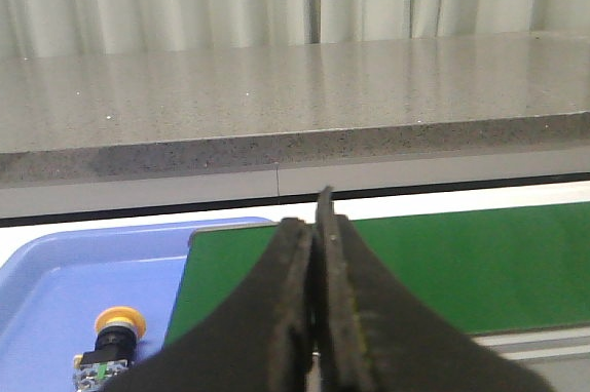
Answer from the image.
Prompt: Range to the blue tray at (x=45, y=299)? Roughly is fine. Tell me briefly.
Response: Close to 471 mm.

Prompt: alignment move for the blue tray at (x=45, y=299)? Roughly is fine. Tell me briefly.
Response: You'd go 242 mm left and 235 mm down.

Prompt: In end-effector terms, how much left/right and up/down until the tool tip points at the button at (x=112, y=349)? Roughly is fine. Tell me briefly.
Response: 142 mm left and 203 mm down, roughly.

Prompt: Can you see if the green conveyor belt at (x=477, y=259) is left of the fingertips? Reply YES or NO.
Response: NO.

